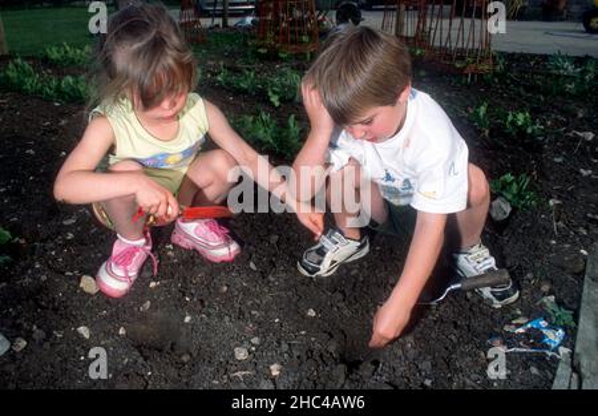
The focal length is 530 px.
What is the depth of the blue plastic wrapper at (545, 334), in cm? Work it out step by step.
Opposite edges: (520, 325), (561, 344)
True size ≈ 17.3 cm
Size in the image = √((561 − 520)² + (344 − 325)²) = 45 px
Depth = focal length × true size ÷ size in the image = 530 × 17.3 ÷ 45 = 203.8 cm
